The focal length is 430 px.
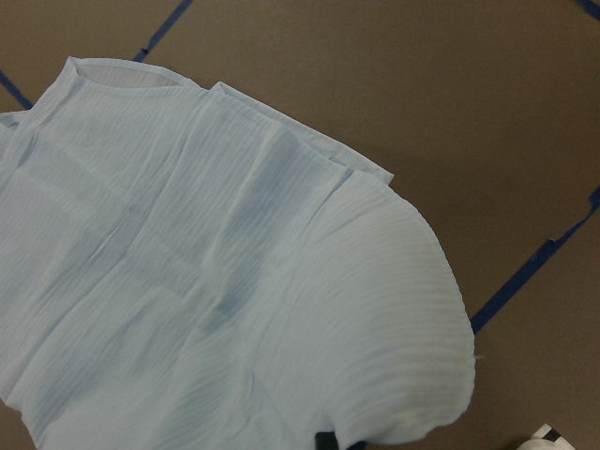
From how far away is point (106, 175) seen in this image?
0.42 meters

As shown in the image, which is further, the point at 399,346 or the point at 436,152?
the point at 436,152

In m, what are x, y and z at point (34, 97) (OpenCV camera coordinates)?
(-0.286, -0.136, 0.462)

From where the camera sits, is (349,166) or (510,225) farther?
(349,166)

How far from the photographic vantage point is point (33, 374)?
1.353ft

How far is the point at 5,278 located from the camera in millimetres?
432

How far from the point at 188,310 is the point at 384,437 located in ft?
0.84

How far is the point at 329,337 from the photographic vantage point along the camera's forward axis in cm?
19.6

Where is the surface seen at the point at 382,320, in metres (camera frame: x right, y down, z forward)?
(0.034, 0.041, 0.185)

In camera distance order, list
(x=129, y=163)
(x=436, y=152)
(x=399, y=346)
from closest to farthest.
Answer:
(x=399, y=346) → (x=436, y=152) → (x=129, y=163)

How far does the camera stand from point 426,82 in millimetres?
363

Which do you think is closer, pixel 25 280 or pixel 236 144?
pixel 236 144

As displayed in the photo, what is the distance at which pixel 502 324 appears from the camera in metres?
0.33

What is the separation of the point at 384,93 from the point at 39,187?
13.79 inches

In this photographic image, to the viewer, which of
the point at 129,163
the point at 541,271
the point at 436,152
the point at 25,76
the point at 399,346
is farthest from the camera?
the point at 25,76

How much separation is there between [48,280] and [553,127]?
0.47 meters

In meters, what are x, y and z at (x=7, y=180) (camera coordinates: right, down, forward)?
(-0.304, -0.045, 0.447)

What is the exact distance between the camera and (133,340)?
39.3 cm

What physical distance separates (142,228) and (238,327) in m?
0.13

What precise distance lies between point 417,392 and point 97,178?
372 millimetres

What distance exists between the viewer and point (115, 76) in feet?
1.43

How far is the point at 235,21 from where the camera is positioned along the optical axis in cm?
41.4

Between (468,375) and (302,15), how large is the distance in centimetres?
34.3
